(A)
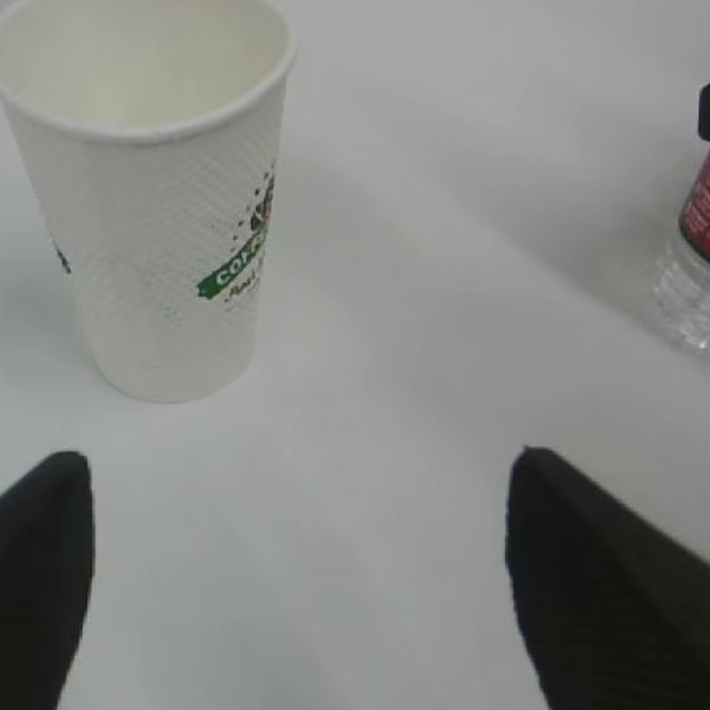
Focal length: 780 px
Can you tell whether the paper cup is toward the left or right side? left
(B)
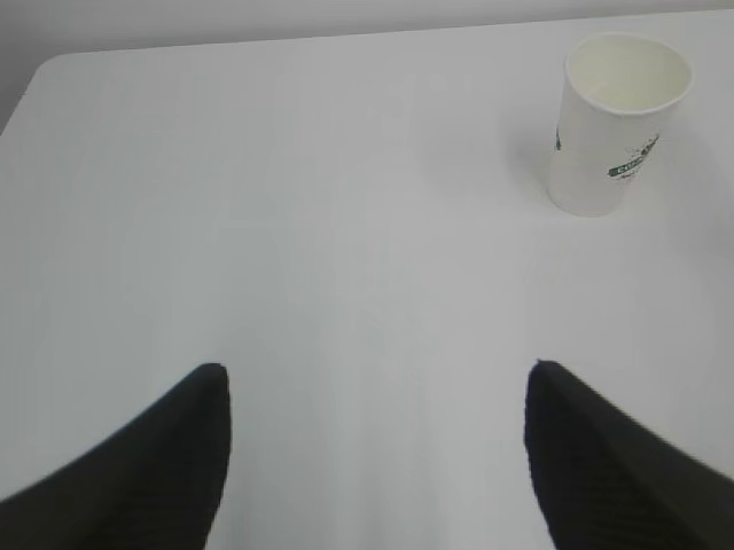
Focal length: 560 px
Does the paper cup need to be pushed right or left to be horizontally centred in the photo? left
